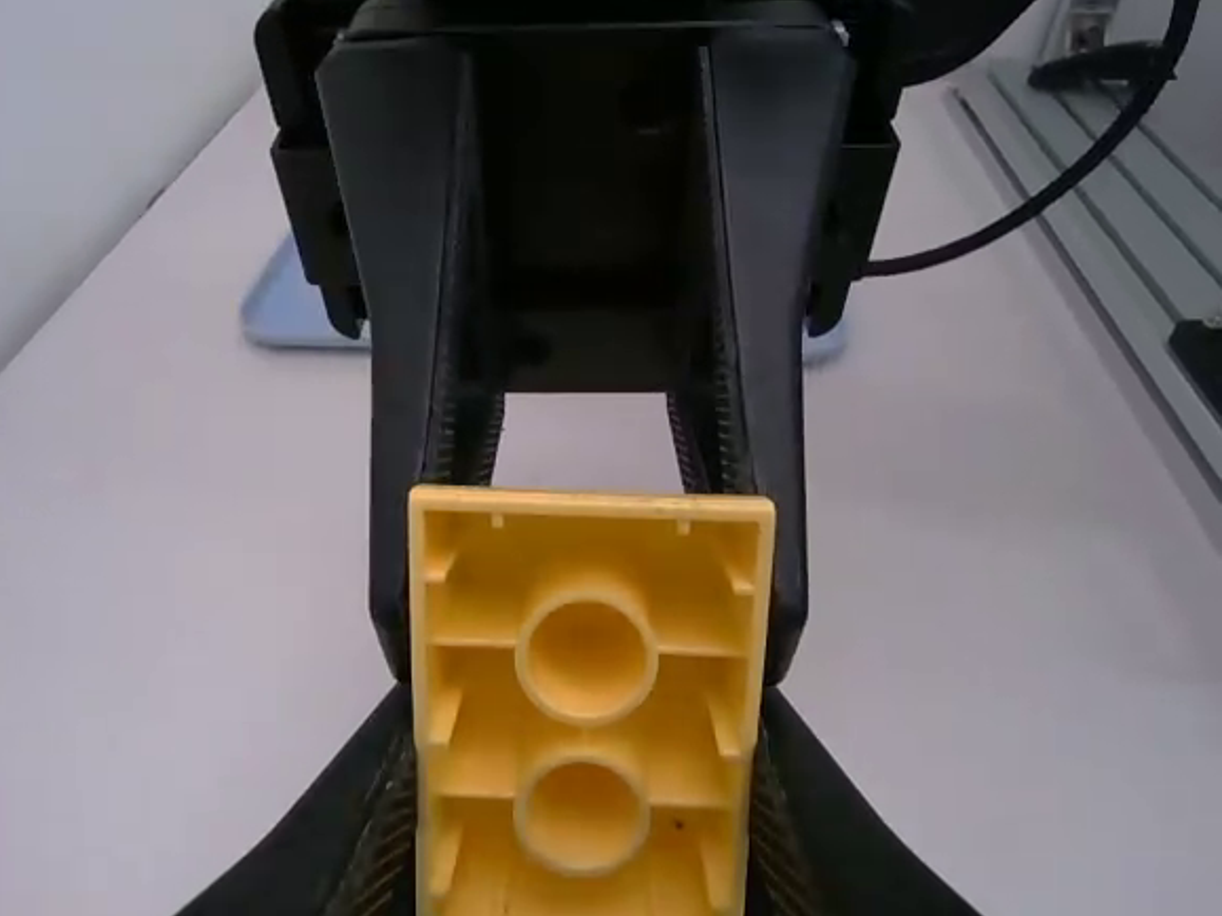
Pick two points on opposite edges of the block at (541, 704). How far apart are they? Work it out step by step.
True span ~ 3.3 cm
Edges: (414, 704), (758, 704)
Apparent span = 758 - 414 = 344 px
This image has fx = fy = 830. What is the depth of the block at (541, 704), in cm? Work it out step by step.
Depth = focal length * true span / apparent span = 830 * 3.3 / 344 = 8.0 cm
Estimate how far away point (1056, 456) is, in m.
0.433
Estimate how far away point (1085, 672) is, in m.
0.342
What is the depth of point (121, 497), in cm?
43.1
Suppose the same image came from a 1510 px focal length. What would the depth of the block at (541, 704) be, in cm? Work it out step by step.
Depth = focal length * true span / apparent span = 1510 * 3.3 / 344 = 14.5 cm
